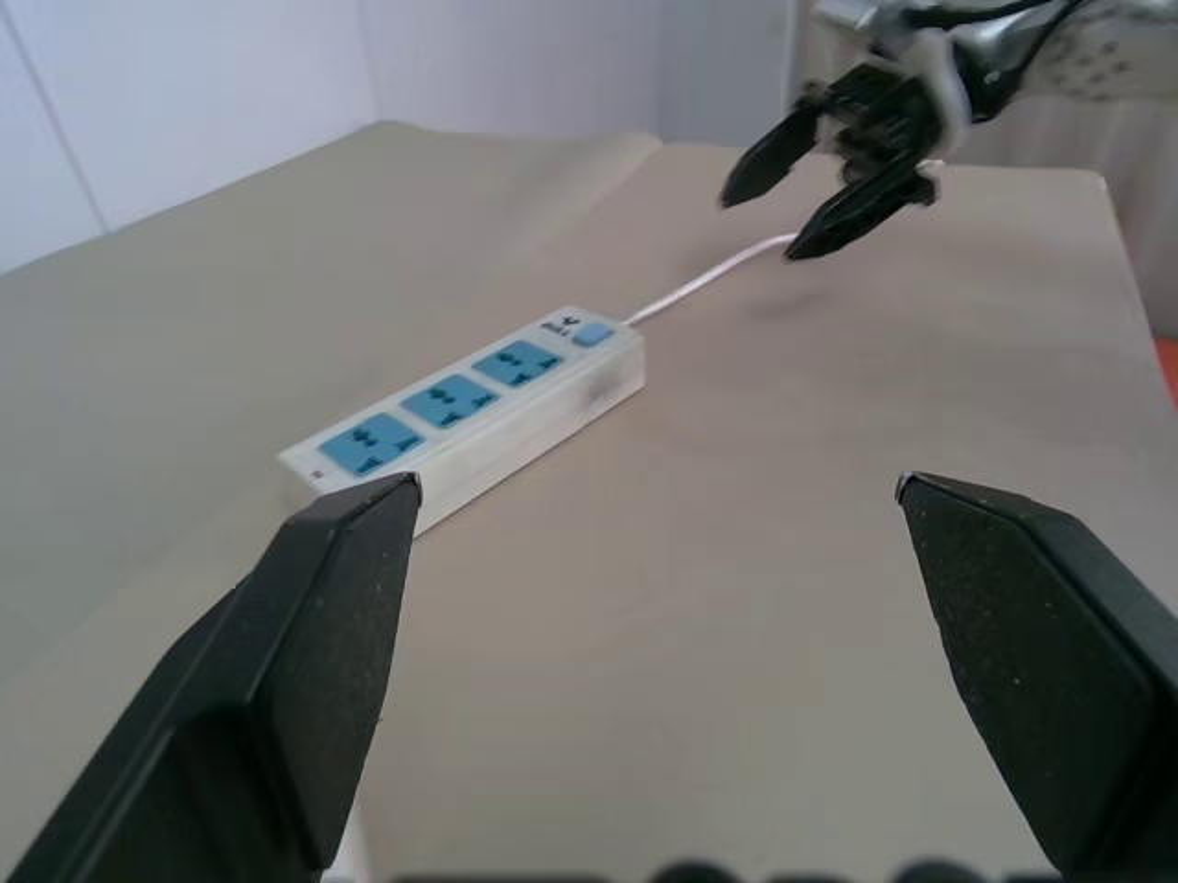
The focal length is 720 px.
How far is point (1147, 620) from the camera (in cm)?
6.3
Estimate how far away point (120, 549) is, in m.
0.330
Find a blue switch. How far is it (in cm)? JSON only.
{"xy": [595, 332], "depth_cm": 37.6}
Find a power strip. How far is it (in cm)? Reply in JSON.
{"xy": [481, 418], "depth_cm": 32.7}
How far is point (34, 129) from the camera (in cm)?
59.6
